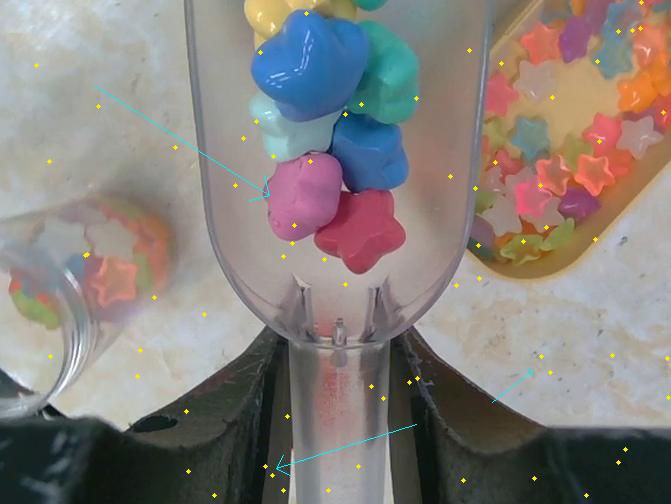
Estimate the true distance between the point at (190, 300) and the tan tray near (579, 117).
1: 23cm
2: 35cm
1
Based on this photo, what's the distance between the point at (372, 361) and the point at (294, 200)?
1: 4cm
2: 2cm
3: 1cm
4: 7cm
1
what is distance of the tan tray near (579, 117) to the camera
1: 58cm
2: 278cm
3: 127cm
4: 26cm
4
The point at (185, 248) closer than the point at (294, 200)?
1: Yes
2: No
2
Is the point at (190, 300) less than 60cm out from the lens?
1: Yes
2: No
1
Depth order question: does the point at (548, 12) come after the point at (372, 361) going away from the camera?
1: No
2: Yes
2
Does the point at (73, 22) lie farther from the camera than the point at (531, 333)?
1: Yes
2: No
2
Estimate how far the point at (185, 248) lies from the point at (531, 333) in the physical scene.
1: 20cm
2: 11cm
1
